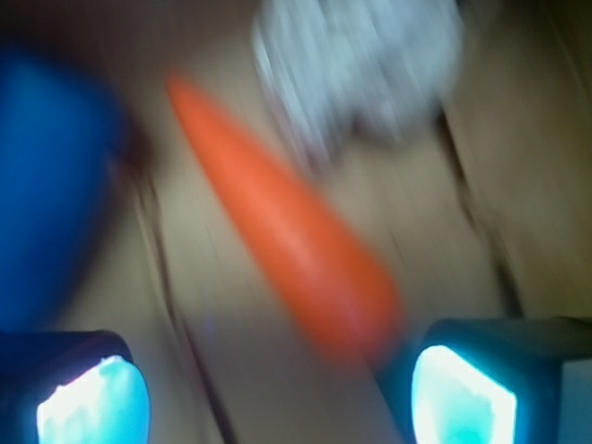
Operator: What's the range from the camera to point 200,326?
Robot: Looks like 11.5 centimeters.
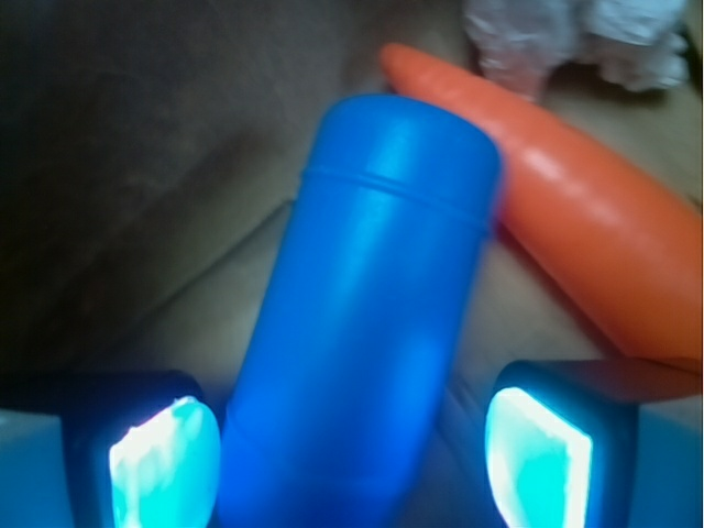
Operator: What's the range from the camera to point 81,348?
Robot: Looks like 9.3 centimeters.
